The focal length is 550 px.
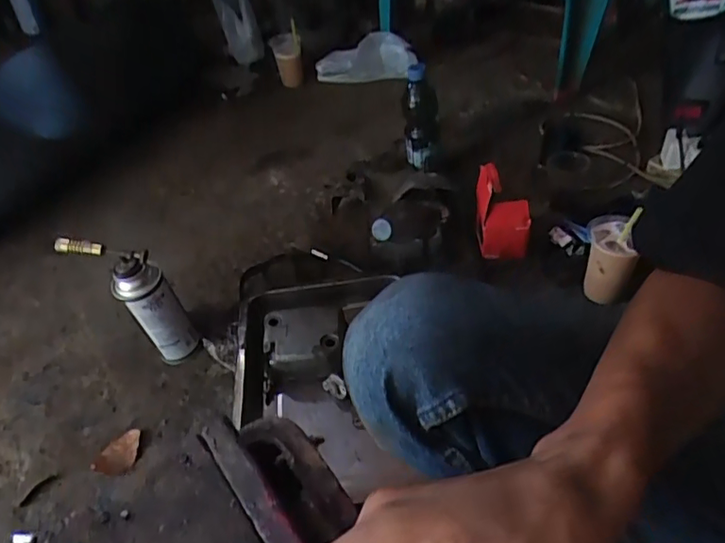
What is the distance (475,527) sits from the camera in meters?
0.197

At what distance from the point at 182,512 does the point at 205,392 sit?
1.434ft

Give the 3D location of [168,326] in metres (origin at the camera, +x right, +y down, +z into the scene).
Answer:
(-0.274, 0.078, 0.783)

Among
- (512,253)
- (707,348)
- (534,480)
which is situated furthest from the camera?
(512,253)

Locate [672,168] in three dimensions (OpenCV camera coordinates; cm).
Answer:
(54.7, -18.2, 97.8)

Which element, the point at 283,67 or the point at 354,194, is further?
the point at 283,67

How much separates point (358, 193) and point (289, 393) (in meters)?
0.382

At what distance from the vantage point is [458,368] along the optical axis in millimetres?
321

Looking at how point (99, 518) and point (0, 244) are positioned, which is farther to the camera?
point (0, 244)

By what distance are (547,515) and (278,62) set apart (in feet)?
4.068

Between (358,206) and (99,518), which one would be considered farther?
(358,206)

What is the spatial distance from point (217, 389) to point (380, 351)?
0.537 meters

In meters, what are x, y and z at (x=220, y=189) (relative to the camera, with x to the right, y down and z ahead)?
(-0.287, -0.167, 1.118)

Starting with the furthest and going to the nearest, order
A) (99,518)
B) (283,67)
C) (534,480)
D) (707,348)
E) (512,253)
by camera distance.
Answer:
(283,67), (512,253), (99,518), (707,348), (534,480)

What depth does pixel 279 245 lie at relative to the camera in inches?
38.88

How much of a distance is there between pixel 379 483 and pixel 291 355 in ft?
0.666

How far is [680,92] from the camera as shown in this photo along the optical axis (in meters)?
1.117

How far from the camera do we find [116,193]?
105.6 cm

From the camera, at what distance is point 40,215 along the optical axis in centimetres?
107.2

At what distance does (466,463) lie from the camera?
0.339 m

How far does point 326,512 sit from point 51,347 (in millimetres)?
737

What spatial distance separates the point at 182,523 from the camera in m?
0.377

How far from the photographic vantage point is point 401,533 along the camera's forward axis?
7.85 inches
